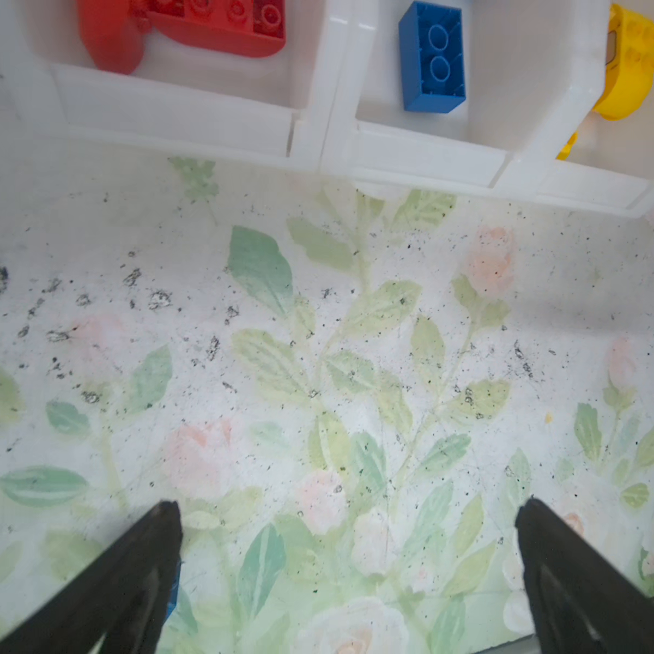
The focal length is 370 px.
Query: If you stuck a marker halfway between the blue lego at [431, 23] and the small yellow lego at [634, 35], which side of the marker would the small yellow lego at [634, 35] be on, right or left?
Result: right
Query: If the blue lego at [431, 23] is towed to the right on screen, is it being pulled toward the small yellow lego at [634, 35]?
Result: yes
